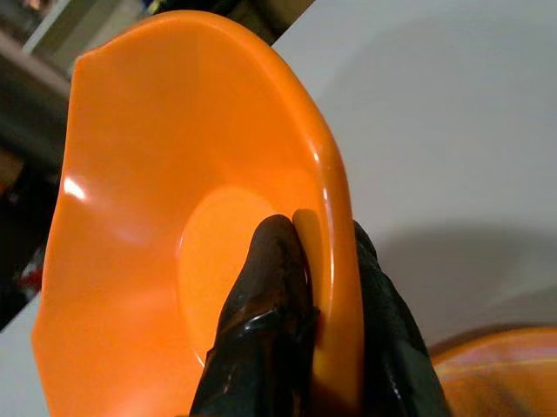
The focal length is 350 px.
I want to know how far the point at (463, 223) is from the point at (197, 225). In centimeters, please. 13.9 cm
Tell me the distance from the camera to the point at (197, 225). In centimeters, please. 16.9 cm
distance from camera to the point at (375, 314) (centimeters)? 6.2 cm
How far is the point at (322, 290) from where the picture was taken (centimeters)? 6.2 cm
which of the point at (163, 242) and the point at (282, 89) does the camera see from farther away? The point at (163, 242)
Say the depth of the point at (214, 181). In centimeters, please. 15.2 cm
